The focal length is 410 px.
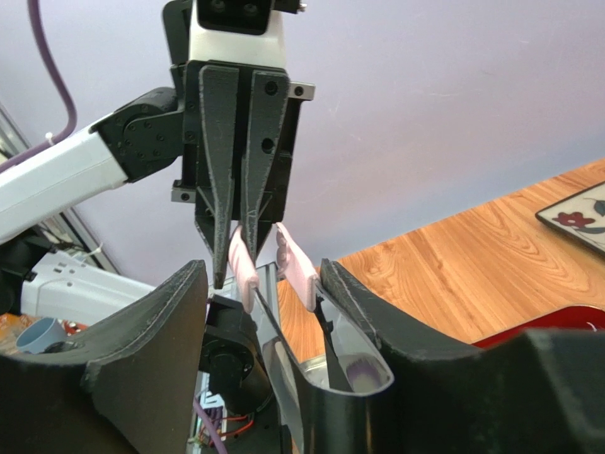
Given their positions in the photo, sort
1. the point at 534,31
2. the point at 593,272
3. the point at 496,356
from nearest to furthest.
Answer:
the point at 496,356 < the point at 593,272 < the point at 534,31

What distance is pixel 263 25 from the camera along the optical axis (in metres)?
0.228

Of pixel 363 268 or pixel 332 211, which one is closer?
pixel 363 268

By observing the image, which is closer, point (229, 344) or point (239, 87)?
point (239, 87)

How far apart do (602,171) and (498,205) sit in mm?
155

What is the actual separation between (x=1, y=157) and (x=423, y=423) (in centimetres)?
77.0

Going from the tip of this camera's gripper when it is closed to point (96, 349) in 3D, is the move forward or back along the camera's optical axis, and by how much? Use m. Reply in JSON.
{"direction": "back", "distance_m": 0.080}

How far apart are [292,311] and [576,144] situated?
0.571 m

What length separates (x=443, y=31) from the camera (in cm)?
64.1

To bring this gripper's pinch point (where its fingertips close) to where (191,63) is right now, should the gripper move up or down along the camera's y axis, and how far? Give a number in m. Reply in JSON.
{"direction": "up", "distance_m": 0.110}

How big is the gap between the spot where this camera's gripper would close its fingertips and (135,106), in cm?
22.9

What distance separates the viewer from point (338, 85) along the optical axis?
657 millimetres

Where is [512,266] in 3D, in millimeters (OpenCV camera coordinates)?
(279, 53, 575)

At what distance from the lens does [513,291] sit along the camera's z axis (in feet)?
1.769

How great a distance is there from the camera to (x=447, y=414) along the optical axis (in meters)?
0.053

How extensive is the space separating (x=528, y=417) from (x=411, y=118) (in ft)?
2.316

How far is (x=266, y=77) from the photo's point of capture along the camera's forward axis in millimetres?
225

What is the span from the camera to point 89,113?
62.5cm

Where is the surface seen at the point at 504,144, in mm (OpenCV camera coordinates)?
(346, -142, 737)

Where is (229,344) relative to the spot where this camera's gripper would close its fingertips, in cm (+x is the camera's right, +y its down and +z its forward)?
(-6.4, 11.0, 28.5)

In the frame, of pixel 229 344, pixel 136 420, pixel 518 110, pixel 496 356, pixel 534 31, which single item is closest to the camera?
pixel 496 356

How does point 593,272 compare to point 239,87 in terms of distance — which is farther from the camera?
point 593,272

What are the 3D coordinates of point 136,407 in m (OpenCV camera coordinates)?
(-0.030, 0.033, 0.070)

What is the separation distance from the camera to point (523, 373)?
0.126ft

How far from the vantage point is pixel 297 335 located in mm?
608

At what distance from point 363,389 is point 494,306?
1.652 ft

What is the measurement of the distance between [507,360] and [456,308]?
54.5cm
